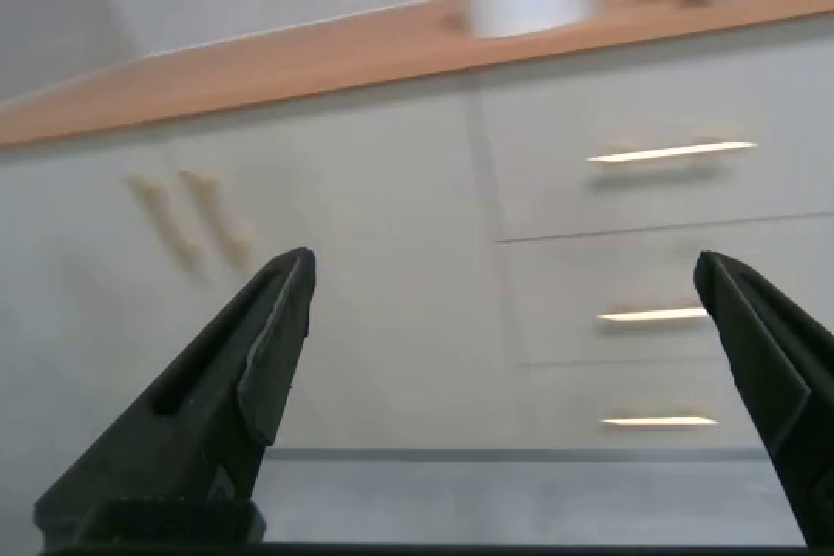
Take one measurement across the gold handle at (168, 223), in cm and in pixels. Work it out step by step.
Real size ≈ 14.6 cm
Endpoints: (138, 174), (195, 266)
Size in the image = √((195 − 138)² + (266 − 174)²) = 108 px
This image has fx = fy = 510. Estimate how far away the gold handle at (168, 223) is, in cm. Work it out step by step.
Depth = focal length × real size / size in the image = 510 × 14.6 / 108 = 68.9 cm
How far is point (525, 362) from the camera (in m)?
0.782
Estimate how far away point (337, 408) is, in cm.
91.6
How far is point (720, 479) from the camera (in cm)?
87.5
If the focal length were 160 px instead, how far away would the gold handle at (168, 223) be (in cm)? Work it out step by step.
Depth = focal length × real size / size in the image = 160 × 14.6 / 108 = 21.6 cm
